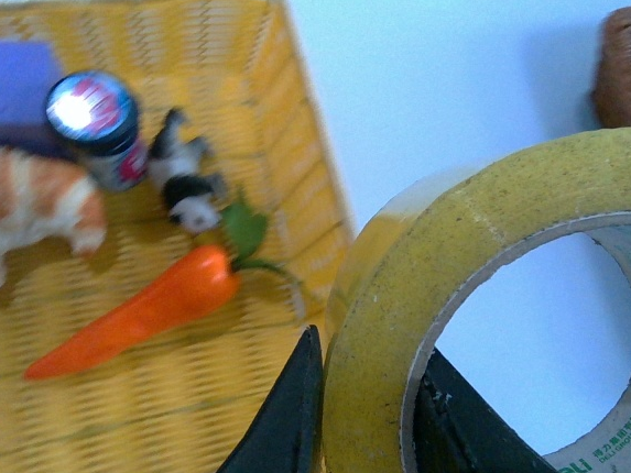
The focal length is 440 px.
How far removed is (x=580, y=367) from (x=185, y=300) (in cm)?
30.7

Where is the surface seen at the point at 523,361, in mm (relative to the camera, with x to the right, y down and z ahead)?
(162, 98, 336)

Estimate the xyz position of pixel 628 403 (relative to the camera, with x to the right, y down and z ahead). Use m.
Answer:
(0.090, 0.048, 0.123)

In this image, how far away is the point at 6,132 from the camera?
25.7 cm

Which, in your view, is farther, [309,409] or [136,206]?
[136,206]

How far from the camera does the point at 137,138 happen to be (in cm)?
26.4

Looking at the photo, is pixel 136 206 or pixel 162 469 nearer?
pixel 162 469

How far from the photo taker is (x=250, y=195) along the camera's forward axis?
1.090 feet

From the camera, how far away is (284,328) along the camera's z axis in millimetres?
308

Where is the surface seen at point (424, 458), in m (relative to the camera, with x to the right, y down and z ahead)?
(0.021, 0.042, 0.082)

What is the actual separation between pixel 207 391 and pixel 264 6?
0.897ft

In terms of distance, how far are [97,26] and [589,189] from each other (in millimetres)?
326

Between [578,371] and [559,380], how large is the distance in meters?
0.019

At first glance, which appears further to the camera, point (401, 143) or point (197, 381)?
point (401, 143)

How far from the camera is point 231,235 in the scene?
295mm

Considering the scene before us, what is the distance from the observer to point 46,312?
28.4 cm

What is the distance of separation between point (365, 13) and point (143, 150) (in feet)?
0.819

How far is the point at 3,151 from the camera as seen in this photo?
0.263 metres

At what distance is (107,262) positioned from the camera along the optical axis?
0.299 m

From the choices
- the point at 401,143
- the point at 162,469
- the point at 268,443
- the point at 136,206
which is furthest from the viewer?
the point at 401,143

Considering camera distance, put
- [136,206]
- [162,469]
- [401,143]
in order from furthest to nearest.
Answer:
[401,143], [136,206], [162,469]

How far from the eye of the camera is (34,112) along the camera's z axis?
0.839 ft
